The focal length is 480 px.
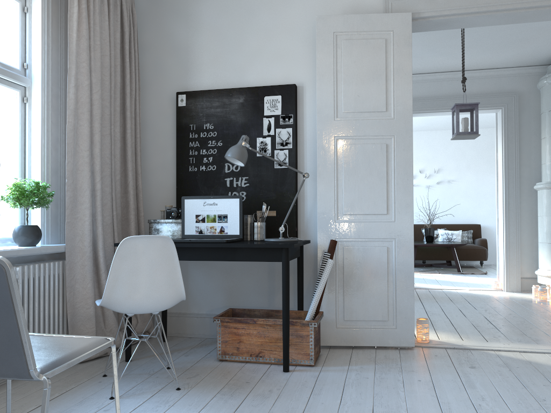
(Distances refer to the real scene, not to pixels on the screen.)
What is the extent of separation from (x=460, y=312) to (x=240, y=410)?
3128mm

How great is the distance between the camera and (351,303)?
10.9 feet

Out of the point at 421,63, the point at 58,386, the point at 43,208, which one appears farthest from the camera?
the point at 421,63

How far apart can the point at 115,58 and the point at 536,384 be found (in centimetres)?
341

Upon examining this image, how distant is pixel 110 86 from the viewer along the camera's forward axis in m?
3.37

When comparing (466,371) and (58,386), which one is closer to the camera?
(58,386)

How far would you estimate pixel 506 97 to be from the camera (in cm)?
602

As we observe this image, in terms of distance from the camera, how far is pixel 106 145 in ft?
10.7

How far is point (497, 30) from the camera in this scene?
4825 mm

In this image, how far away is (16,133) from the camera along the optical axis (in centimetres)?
298

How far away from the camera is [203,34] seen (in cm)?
374

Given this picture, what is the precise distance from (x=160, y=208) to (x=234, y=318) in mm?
1249

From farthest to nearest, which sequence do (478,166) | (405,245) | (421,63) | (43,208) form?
(478,166) > (421,63) > (405,245) > (43,208)

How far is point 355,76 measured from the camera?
3.35 m

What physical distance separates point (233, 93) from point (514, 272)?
14.4ft

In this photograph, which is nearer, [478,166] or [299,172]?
[299,172]

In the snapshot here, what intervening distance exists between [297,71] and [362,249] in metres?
1.41

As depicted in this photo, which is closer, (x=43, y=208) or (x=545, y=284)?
(x=43, y=208)

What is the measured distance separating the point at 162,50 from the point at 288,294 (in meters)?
2.27

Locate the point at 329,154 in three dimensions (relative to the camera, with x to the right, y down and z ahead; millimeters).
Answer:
(376, -430, 3350)

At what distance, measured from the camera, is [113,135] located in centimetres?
336

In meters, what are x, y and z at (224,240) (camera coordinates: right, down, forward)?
(-0.31, 0.16, 2.95)

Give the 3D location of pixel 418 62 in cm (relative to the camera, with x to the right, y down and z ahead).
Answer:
(172, -185, 575)
